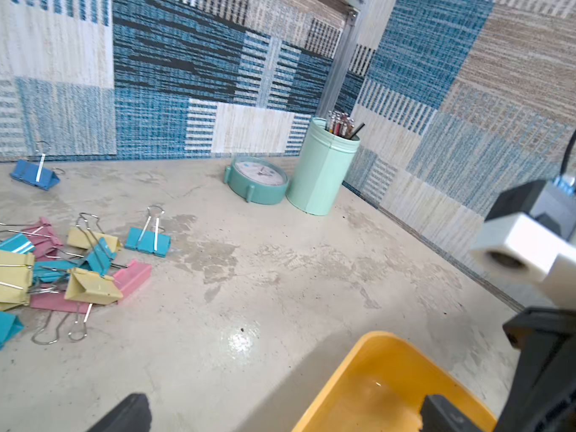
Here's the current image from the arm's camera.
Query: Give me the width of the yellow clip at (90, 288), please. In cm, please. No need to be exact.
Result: 3 centimetres or so.
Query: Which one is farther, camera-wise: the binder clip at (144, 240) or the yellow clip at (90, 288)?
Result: The binder clip is the more distant one.
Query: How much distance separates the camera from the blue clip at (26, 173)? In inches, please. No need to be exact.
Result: Looks like 15 inches.
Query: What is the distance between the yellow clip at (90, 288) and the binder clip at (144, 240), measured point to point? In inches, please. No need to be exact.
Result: 4 inches or so.
